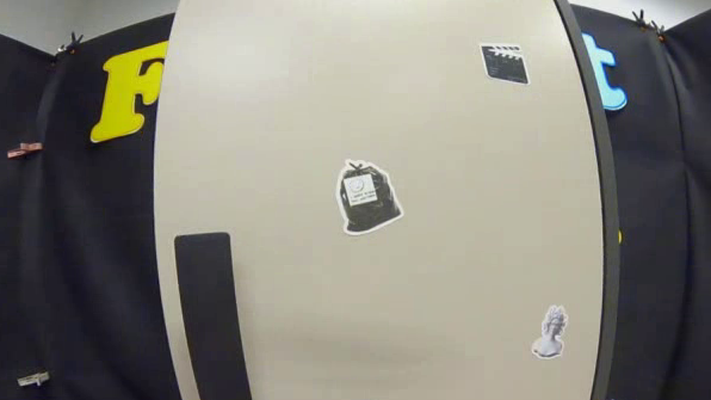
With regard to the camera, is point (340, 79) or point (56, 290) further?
point (56, 290)

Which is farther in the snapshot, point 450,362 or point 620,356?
point 620,356

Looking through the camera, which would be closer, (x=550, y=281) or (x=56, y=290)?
(x=550, y=281)

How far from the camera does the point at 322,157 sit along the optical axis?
0.287 m

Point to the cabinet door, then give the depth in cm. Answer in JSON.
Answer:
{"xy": [381, 281], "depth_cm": 27.8}

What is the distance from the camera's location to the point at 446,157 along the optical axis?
0.295 metres

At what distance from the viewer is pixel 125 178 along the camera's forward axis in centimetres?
84.5

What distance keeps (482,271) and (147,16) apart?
1.190m

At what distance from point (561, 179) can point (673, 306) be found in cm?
91.1

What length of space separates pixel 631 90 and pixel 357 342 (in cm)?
110.1

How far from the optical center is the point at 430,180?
11.46 inches

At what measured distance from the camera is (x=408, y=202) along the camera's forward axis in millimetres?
287

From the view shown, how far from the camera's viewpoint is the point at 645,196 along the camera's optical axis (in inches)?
32.74

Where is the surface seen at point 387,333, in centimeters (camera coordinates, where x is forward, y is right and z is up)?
(27.3, 2.3, -11.3)

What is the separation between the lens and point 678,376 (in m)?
0.721

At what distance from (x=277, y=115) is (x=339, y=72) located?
0.063 m

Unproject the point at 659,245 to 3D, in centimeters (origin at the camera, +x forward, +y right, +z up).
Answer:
(81.1, 80.5, -9.5)

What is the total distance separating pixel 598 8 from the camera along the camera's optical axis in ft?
3.027
